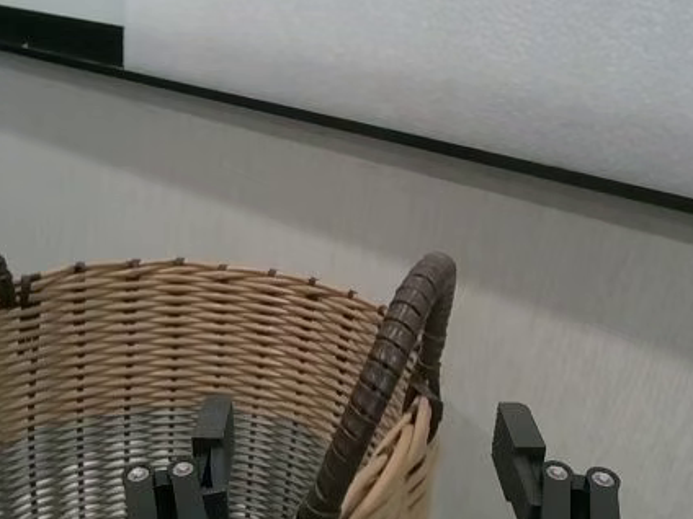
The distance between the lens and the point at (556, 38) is 0.488 meters.
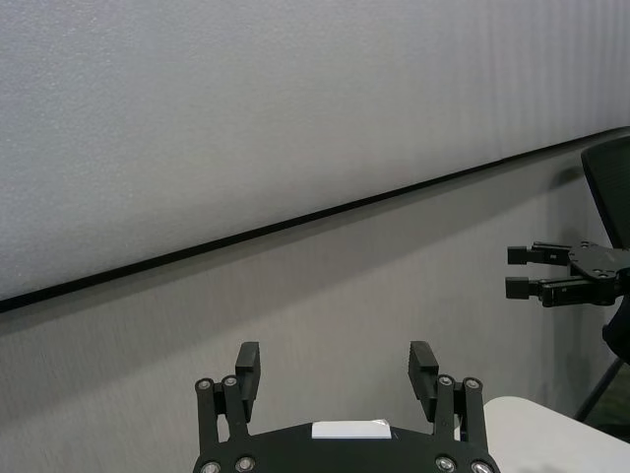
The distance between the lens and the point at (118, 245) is 0.402 meters.
